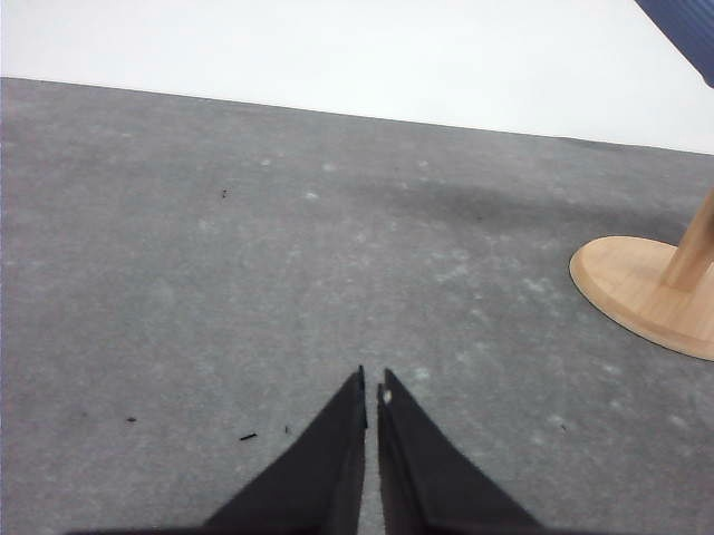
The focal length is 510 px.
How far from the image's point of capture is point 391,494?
0.099m

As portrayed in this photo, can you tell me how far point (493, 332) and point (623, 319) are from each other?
10.1cm

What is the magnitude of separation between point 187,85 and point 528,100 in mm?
464

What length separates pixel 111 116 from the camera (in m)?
0.571

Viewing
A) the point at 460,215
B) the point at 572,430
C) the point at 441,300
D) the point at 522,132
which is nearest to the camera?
the point at 572,430

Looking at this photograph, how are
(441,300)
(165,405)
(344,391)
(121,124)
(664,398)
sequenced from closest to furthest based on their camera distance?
(344,391) < (165,405) < (664,398) < (441,300) < (121,124)

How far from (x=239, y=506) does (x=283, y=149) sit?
518 mm

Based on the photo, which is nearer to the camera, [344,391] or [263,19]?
[344,391]

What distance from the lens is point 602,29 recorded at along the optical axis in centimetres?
66.7

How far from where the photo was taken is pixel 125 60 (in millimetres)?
648

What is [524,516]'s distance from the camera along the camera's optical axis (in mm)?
72

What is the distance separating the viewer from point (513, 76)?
694 mm

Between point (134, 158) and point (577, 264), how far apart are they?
16.27 inches

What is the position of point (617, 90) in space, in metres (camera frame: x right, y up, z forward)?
(0.345, 0.247, 0.714)

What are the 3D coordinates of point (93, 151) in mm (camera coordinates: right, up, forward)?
(-267, 111, 490)

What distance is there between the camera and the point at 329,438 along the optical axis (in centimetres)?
9.3

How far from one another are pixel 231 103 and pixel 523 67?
15.53 inches

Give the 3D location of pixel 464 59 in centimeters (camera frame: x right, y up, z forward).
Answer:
(12.4, 27.6, 67.8)

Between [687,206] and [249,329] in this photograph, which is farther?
[687,206]

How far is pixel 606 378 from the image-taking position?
313mm

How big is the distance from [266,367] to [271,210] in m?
0.192

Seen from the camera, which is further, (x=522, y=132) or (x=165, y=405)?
(x=522, y=132)

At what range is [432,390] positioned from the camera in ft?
0.933
